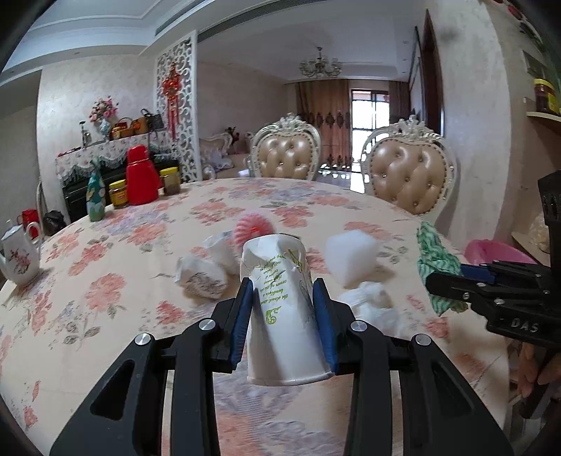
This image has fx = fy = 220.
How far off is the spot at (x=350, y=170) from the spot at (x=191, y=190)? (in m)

5.02 m

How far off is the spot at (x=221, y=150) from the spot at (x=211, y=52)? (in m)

1.85 m

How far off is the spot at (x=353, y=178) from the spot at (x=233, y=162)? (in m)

2.86 m

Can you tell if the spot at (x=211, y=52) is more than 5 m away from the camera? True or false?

false

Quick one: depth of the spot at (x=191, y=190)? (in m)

0.86 m

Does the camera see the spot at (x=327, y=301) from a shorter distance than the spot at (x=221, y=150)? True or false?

true

